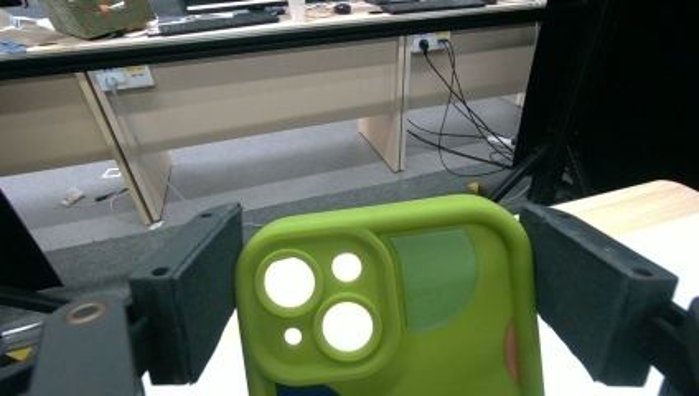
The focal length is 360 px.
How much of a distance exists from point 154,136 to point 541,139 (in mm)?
1537

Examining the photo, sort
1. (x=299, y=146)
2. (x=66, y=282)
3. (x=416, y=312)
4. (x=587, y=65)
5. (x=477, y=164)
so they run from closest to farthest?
(x=416, y=312)
(x=587, y=65)
(x=66, y=282)
(x=477, y=164)
(x=299, y=146)

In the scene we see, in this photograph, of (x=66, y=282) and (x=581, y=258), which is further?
(x=66, y=282)

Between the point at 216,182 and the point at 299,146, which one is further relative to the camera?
the point at 299,146

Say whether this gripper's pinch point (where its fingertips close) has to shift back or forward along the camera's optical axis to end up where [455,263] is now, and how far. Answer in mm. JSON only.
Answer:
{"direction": "back", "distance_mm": 26}

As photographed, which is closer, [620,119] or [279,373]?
[279,373]

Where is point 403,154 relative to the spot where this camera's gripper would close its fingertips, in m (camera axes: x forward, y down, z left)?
(1.690, -0.229, -0.262)

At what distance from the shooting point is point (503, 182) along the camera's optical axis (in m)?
1.445

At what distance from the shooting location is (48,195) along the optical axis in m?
1.850

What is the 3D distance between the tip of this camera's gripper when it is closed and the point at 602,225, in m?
0.506

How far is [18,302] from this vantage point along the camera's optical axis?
0.989 meters

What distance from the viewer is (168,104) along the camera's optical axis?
54.48 inches

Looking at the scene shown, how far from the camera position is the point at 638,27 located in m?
1.055

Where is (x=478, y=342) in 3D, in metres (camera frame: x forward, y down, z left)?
(0.089, 0.036, -0.033)

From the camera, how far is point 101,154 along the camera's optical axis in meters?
1.402

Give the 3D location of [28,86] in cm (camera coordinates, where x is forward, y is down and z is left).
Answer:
(121.8, -38.3, 109.9)

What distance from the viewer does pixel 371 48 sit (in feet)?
4.829

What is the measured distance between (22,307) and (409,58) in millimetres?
1575

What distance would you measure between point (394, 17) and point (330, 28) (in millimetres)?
210

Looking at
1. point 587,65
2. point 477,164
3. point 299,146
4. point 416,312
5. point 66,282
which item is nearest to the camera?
point 416,312

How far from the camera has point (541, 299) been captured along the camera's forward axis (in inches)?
3.45

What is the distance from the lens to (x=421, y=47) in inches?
58.29

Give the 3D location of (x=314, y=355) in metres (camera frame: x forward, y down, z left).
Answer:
(0.088, 0.039, 0.009)

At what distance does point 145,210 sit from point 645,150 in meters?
1.897

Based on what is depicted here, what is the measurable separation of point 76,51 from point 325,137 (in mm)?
1494

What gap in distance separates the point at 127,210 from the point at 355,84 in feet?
4.036

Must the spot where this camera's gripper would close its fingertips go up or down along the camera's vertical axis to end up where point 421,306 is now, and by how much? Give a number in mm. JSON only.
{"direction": "down", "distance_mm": 19}
